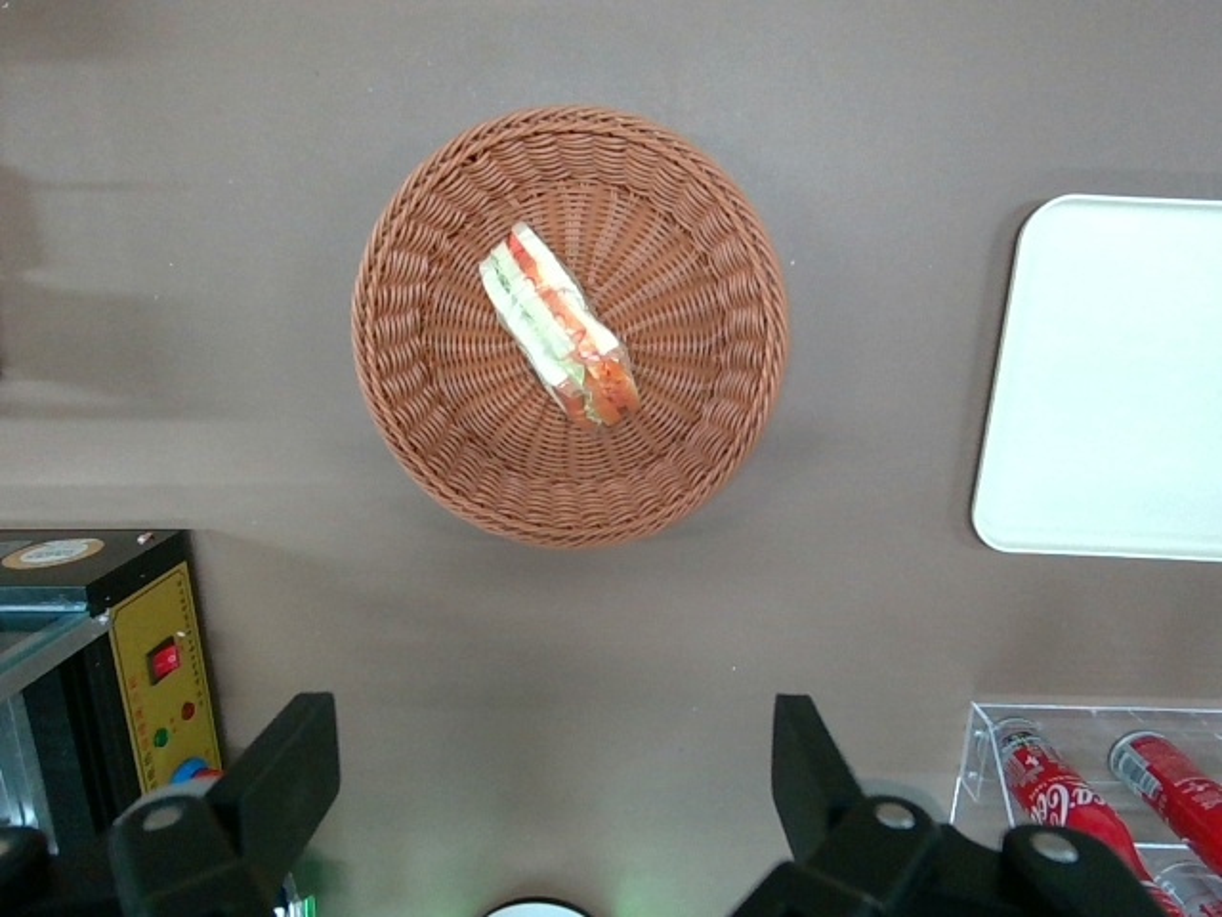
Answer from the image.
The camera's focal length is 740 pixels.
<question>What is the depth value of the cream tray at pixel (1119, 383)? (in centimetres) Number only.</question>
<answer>54.7</answer>
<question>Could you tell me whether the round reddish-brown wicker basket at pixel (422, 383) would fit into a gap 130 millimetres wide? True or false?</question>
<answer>false</answer>
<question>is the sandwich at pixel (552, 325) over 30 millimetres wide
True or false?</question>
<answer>true</answer>
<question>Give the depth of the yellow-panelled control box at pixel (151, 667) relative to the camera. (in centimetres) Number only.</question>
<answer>53.8</answer>
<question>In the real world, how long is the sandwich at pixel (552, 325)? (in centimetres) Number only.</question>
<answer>14.5</answer>
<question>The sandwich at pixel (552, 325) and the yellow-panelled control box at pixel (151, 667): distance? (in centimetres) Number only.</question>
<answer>39.2</answer>
